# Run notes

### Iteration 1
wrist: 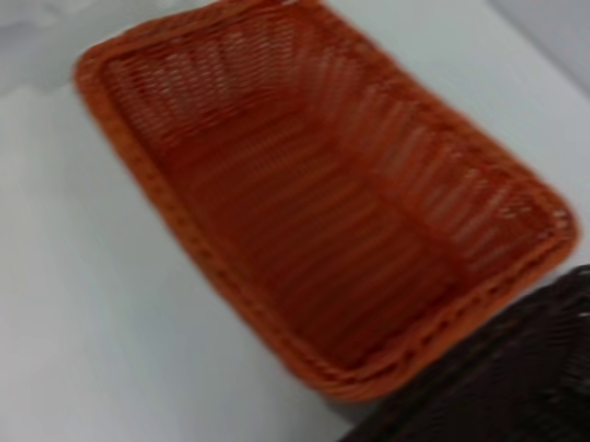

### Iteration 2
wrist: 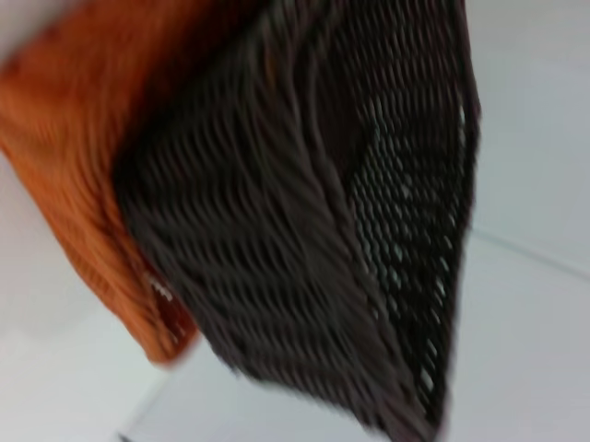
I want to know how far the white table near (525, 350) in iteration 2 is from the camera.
0.584 meters
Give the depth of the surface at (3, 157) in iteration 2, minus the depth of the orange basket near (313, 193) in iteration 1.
-0.173 meters
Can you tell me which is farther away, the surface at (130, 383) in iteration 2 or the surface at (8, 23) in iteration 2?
the surface at (130, 383) in iteration 2
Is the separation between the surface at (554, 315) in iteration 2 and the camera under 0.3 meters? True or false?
false
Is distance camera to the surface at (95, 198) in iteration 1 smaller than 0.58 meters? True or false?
true
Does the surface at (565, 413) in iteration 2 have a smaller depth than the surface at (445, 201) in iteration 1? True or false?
false
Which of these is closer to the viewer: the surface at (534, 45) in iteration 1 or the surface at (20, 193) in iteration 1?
the surface at (20, 193) in iteration 1
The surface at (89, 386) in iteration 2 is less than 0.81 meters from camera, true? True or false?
true
